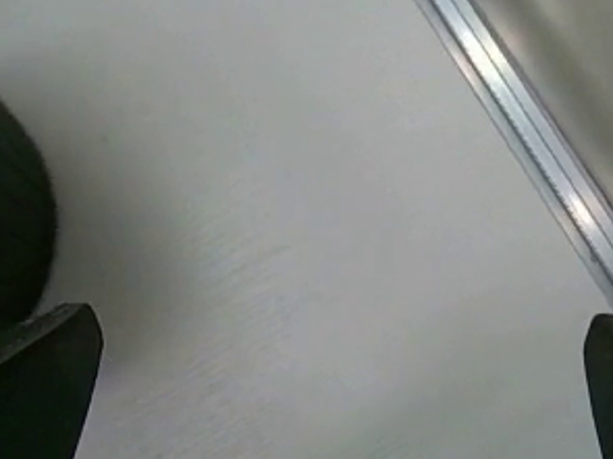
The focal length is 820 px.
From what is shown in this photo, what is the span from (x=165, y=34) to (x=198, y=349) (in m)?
0.180

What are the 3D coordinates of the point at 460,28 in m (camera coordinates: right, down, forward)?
(0.090, -0.118, 0.471)

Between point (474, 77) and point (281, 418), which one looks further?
point (474, 77)

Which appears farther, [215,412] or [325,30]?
[325,30]

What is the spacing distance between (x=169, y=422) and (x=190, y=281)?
0.074 metres

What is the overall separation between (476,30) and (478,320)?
0.173m

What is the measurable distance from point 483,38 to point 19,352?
1.319ft

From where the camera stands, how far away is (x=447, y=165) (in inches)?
17.58

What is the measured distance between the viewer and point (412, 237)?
43.8 cm

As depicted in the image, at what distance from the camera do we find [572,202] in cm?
45.1

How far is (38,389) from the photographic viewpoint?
127mm

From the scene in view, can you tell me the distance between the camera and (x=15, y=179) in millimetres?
377

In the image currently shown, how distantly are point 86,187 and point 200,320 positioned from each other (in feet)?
0.317

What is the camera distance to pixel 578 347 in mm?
421

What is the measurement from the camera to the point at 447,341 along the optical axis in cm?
42.5

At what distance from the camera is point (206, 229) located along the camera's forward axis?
0.444 meters

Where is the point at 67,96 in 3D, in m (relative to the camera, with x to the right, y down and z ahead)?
(-0.132, -0.074, 0.464)

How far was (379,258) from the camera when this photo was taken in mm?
436

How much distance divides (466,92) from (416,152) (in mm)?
47

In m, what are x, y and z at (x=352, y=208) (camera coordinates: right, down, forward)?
(0.025, -0.011, 0.443)

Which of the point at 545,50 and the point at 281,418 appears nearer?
the point at 281,418
